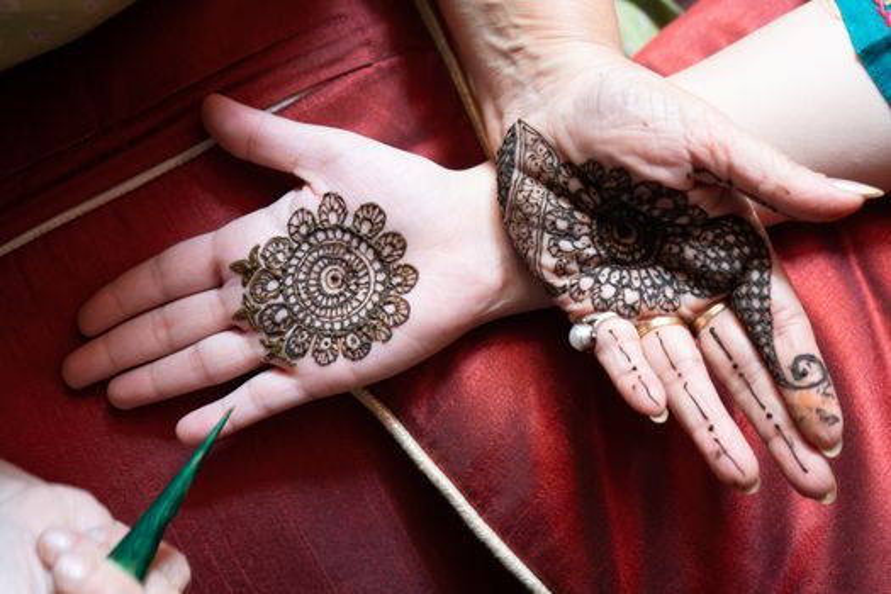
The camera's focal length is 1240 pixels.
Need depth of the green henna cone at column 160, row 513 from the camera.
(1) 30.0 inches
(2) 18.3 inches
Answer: (2) 18.3 inches
